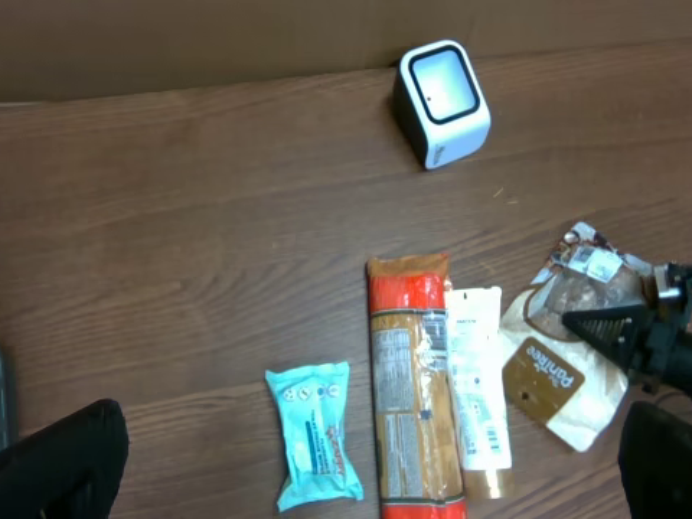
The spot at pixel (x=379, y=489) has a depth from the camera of 46 cm.
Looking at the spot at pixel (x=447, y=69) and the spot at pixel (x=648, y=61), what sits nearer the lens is the spot at pixel (x=447, y=69).
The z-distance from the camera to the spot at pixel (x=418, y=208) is 58 cm.
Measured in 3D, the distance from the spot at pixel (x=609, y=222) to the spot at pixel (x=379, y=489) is 43 cm.
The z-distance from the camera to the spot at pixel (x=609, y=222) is 59 cm.
